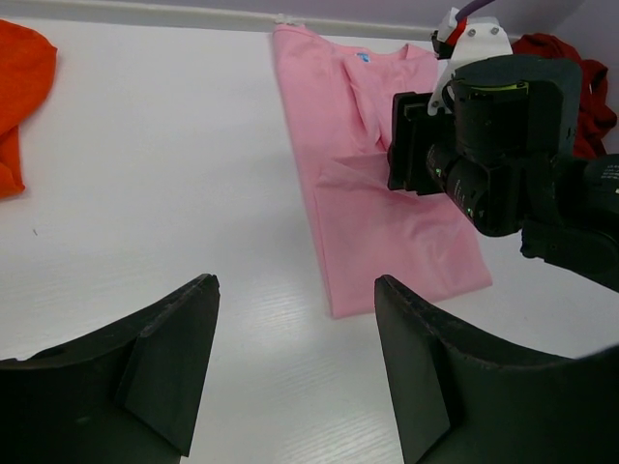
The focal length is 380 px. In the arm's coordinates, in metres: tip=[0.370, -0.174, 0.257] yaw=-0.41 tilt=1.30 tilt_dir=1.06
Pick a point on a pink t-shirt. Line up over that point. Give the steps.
Pink t-shirt: pixel (372, 231)
Spot straight below the gripper: (222, 348)
Gap right in the image ≈ 0.162 m
Gap up in the image ≈ 0.138 m
Image right, in the arm's axes = (cos(yaw), sin(yaw)) = (cos(-0.41), sin(-0.41)) = (0.917, -0.399)
Image up, in the arm's axes = (-sin(yaw), cos(yaw)) = (0.399, 0.917)
Move = gap right × image right + gap up × image up = 0.162 × (0.917, -0.399) + 0.138 × (0.399, 0.917) = (0.204, 0.062) m
Target = tip + move = (0.370, -0.174) + (0.204, 0.062) = (0.574, -0.112) m
Distance to move = √(0.204² + 0.062²) = 0.213 m
Already lined up (within 0.02 m)? 0.213 ≥ 0.02, so no
